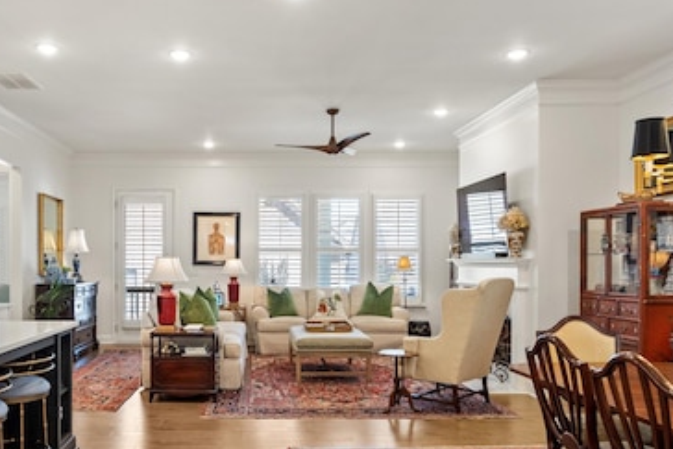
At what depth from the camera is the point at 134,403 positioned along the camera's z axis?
506 cm

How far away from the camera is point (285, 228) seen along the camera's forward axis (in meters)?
9.24

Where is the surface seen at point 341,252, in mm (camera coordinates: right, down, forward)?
(36, 447, 9332)

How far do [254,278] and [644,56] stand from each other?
5.68 metres

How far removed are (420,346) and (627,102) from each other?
9.99 ft

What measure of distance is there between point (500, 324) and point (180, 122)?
434 centimetres

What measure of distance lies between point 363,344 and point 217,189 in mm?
3983

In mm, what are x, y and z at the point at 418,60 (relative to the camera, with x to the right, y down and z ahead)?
(660, -1381, 5283)

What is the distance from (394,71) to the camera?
5.54m

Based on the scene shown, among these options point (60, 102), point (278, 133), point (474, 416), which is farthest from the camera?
point (278, 133)

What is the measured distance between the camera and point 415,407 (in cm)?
529

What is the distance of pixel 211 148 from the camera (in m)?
8.80

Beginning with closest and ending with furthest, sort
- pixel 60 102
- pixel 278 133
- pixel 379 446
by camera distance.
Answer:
pixel 379 446 < pixel 60 102 < pixel 278 133

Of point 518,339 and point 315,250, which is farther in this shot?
point 315,250

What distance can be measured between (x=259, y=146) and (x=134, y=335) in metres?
3.48

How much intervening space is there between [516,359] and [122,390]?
4116 millimetres

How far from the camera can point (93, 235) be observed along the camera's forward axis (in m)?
8.73

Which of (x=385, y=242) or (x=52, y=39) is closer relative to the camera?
(x=52, y=39)

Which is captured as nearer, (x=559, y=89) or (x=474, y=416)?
(x=474, y=416)

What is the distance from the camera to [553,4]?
430 centimetres

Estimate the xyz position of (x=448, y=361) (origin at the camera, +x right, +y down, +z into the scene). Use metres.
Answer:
(0.94, 1.20, 5.25)

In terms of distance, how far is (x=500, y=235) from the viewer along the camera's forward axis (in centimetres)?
691

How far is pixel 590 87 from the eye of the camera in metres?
6.17
